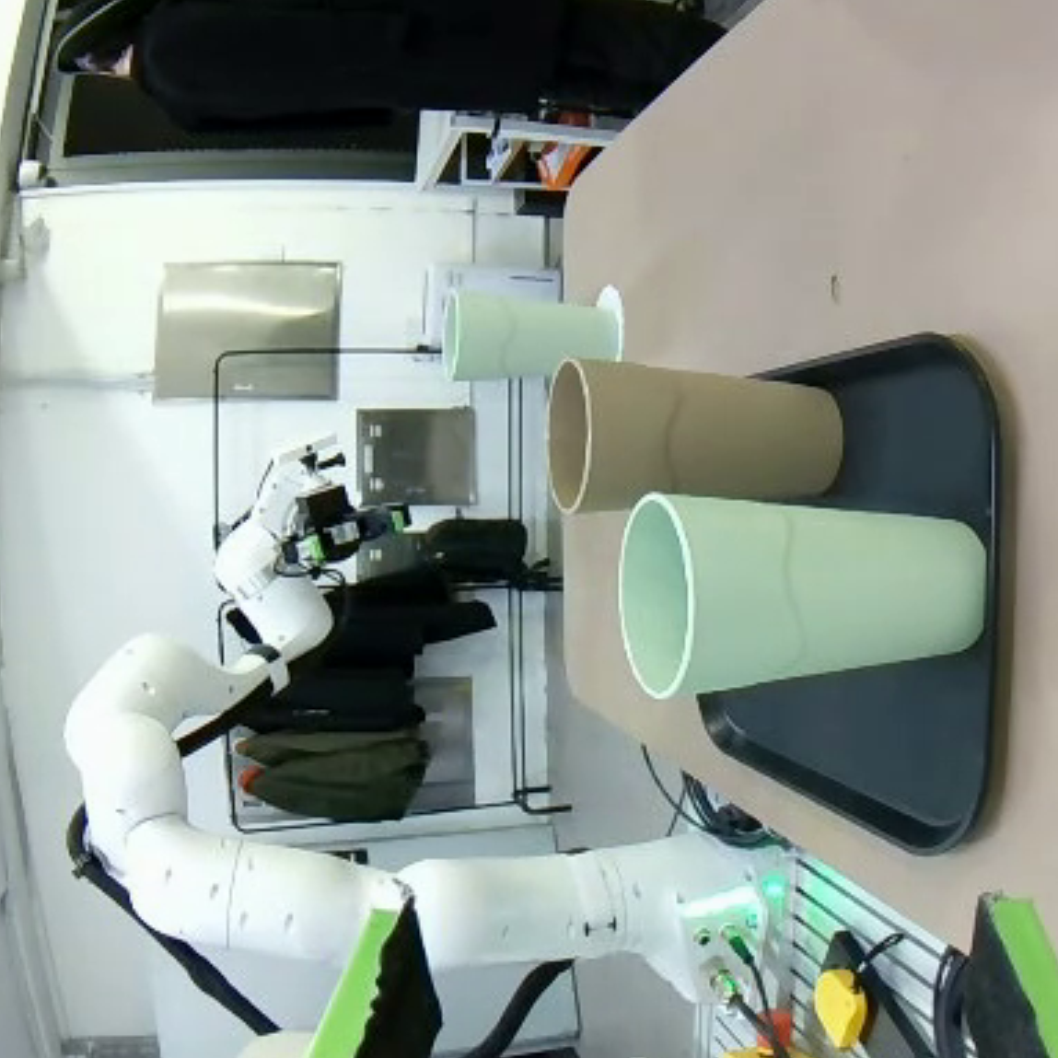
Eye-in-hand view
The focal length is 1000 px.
> Give your best guess for how wide the pale mint green cup located at (x=738, y=589) is. Give it in inches.
2.8 inches.
> Depth of the pale mint green cup located at (x=738, y=589) from the viewer in inches?
15.4 inches.
> Looking at this picture, how long is the pale mint green cup located at (x=738, y=589) in inches?
6.7 inches.
> How far away does the brown cup located at (x=633, y=429) sit from the point where this was shot in inches?
20.0 inches.
